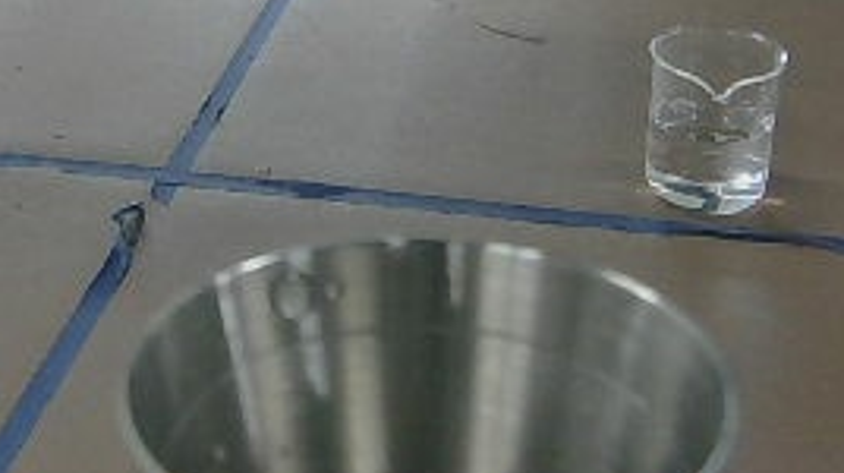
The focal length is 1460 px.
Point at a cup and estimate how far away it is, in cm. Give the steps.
Location: (716, 80)
Endpoints: (650, 117), (773, 122)
Apparent size = sqrt((773 - 650)^2 + (122 - 117)^2) = 123 px
Physical size: about 4.5 cm
Depth = focal length * physical size / apparent size = 1460 * 4.5 / 123 = 53.4 cm
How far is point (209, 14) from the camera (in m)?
0.735
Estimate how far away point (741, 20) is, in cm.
71.2
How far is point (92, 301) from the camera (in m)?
0.519
